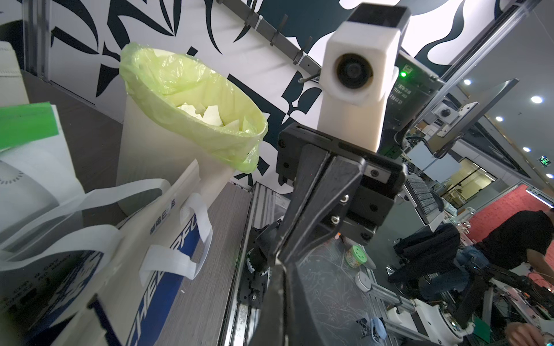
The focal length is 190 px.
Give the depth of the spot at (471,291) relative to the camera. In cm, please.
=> 70.4cm
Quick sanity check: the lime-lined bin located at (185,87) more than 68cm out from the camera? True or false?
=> false
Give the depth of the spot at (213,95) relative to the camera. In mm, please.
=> 521mm
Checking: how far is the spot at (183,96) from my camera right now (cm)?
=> 48.0cm
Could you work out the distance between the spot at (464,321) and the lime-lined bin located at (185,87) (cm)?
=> 112.1cm
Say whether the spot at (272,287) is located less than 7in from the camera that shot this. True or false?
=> true
